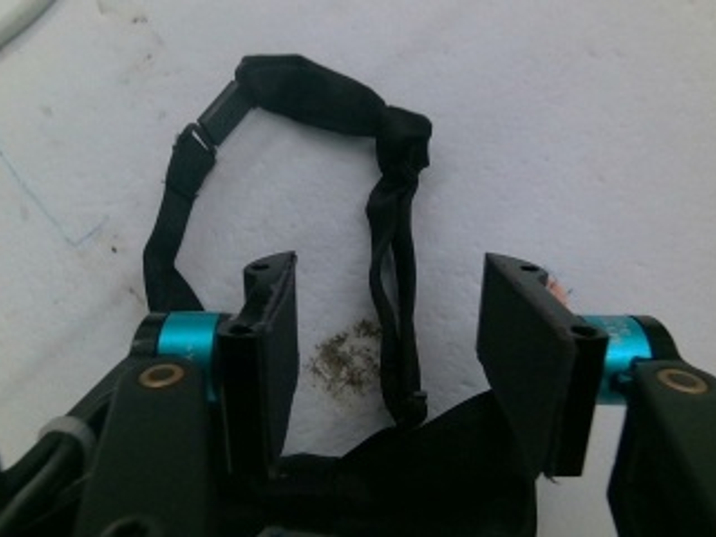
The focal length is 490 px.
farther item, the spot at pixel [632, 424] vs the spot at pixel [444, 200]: The spot at pixel [444, 200]
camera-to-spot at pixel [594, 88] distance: 13.9 centimetres
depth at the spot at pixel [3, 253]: 14.0 centimetres
